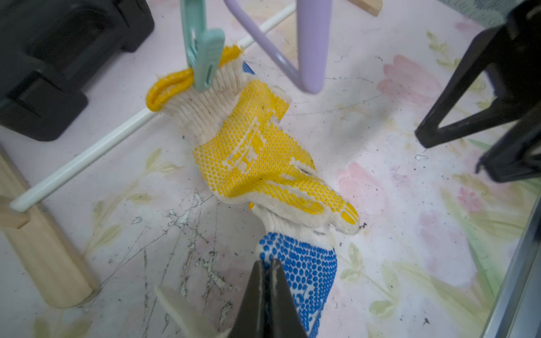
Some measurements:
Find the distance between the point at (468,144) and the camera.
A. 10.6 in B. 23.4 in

A.

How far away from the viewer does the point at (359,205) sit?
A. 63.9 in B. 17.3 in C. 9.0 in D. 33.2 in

C.

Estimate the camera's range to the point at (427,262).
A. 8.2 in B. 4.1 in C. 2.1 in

A.

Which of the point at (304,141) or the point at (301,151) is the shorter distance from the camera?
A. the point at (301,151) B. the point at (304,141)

A.

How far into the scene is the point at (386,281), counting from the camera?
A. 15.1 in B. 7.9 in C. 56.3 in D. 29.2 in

B.

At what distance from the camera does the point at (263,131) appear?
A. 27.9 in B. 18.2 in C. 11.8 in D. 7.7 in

D.

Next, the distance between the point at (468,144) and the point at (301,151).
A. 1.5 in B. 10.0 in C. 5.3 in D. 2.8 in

B.

